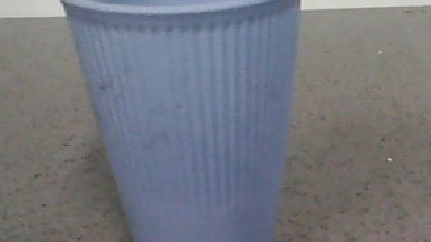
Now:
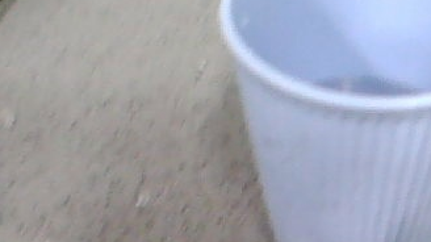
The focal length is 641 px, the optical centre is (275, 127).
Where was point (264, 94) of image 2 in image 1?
[96, 26]
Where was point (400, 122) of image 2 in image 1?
[200, 29]
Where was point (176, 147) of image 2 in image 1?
[40, 192]
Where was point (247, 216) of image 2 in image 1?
[107, 231]
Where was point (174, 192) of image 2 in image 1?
[35, 222]
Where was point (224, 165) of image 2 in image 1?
[86, 199]
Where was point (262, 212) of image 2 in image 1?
[121, 227]
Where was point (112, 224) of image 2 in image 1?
out of view
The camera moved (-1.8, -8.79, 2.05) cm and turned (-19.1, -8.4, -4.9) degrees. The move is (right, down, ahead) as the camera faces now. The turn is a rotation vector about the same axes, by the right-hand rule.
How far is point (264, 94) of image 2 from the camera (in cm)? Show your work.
In image 1: (96, 26)
Lens distortion: small
Corrected for the turn = (96, 26) rotated by (19.1, 8.4, 4.9) degrees = (199, -221)
Shift in y = -221 - 94 = -315 px
Pixels from centre = -221 - 127 = -348 px
Depth = (focal length · move down - pixels from centre · move ahead) / shift = (641 · (-8.79) - (-348) · 2.05) / (-315) = (-5634.39 - (-713.4)) / (-315) = -4920.99 / (-315) = 15.6 cm
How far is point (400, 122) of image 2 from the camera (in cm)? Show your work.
In image 1: (200, 29)
Lens distortion: small
Corrected for the turn = (200, 29) rotated by (19.1, 8.4, 4.9) degrees = (311, -212)
Shift in y = -212 - 122 = -334 px
Pixels from centre = -212 - 127 = -339 px
Depth = (focal length · move down - pixels from centre · move ahead) / shift = (641 · (-8.79) - (-339) · 2.05) / (-334) = (-5634.39 - (-694.95)) / (-334) = -4939.44 / (-334) = 14.8 cm
